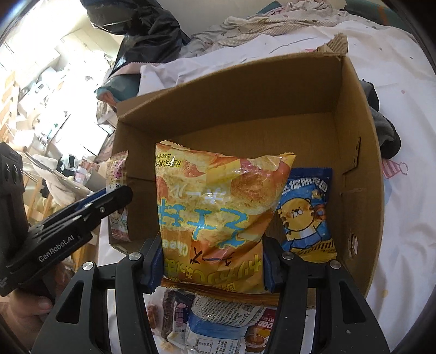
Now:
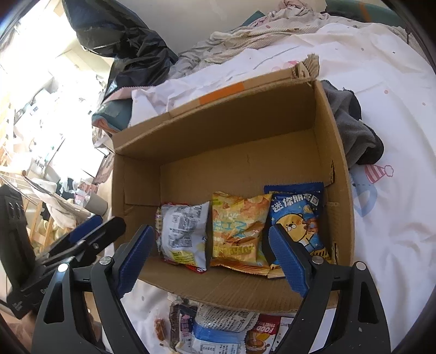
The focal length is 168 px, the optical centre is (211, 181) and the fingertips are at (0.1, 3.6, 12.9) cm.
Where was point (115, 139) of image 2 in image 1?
[119, 108]
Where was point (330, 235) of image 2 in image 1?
[346, 225]
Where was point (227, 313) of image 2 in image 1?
[230, 305]
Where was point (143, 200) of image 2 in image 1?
[145, 174]
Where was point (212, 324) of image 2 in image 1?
[211, 317]
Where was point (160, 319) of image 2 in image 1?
[152, 305]
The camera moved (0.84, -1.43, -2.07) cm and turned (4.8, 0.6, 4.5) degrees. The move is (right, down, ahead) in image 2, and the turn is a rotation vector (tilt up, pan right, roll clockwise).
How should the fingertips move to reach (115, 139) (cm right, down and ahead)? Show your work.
In image 1: (119, 108)
Lens distortion: too large to triangulate
Depth by eye ≈ 23.5 cm
Right of the camera ≈ -15.6 cm
Down from the camera ≈ -6.8 cm
Offset = (right, down, depth) - fingertips = (-15.6, -6.8, 23.5) - (0.1, 3.6, 12.9) = (-15.7, -10.4, 10.6) cm
Between the fingers? no
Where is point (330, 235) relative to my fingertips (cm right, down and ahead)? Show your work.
In image 1: (346, 225)
Lens distortion: too large to triangulate
Depth by eye ≈ 14.1 cm
Right of the camera ≈ 12.9 cm
Down from the camera ≈ 5.9 cm
Offset = (right, down, depth) - fingertips = (12.9, 5.9, 14.1) - (0.1, 3.6, 12.9) = (12.8, 2.3, 1.2) cm
Between the fingers? no
